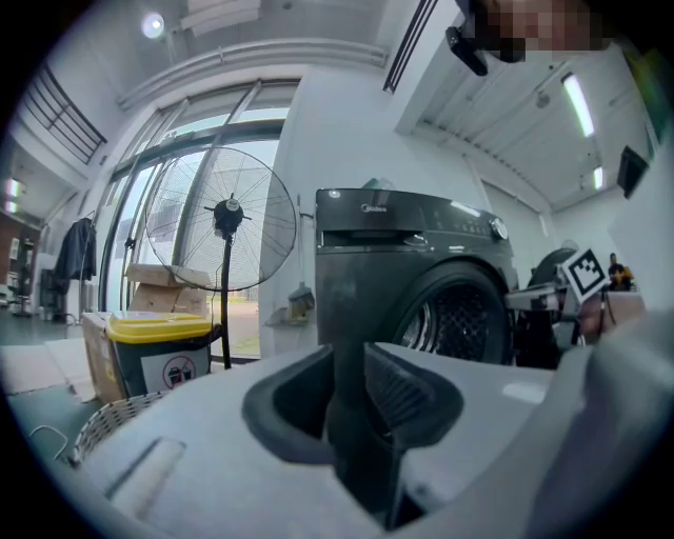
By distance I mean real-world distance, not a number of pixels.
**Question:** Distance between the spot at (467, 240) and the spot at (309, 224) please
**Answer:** 920 millimeters

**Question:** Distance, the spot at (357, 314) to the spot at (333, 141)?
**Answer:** 1558 millimeters

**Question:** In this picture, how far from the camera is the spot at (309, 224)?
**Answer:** 1031 millimeters

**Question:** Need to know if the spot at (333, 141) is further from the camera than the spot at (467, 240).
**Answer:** yes

